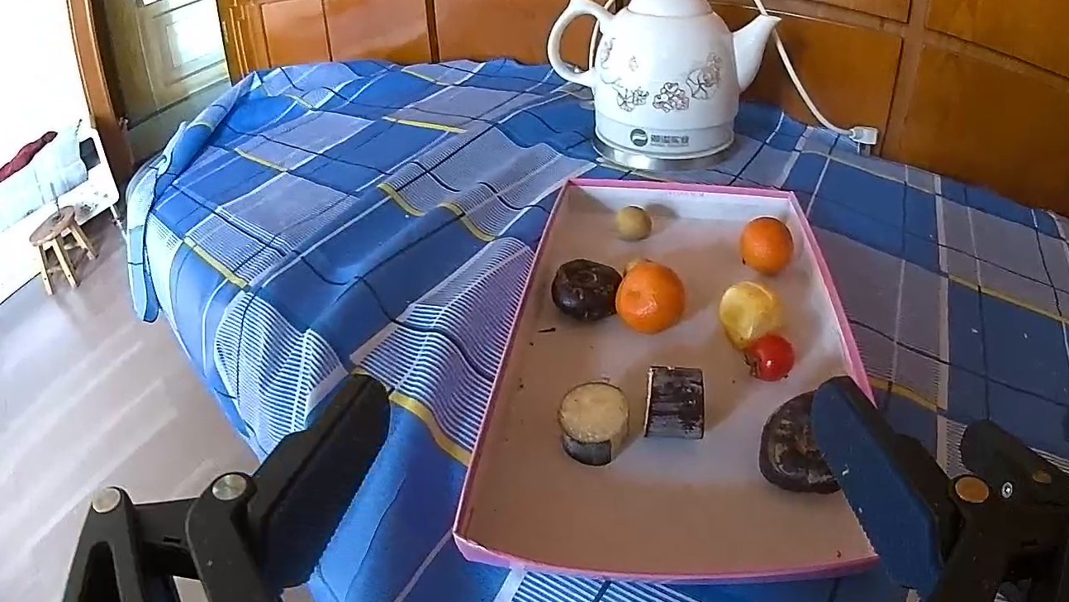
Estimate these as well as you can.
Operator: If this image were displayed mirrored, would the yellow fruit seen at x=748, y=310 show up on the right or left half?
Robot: left
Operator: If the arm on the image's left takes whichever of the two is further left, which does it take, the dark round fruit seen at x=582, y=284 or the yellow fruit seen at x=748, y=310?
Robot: the dark round fruit
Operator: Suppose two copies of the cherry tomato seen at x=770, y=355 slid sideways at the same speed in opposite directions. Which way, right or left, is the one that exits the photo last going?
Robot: left
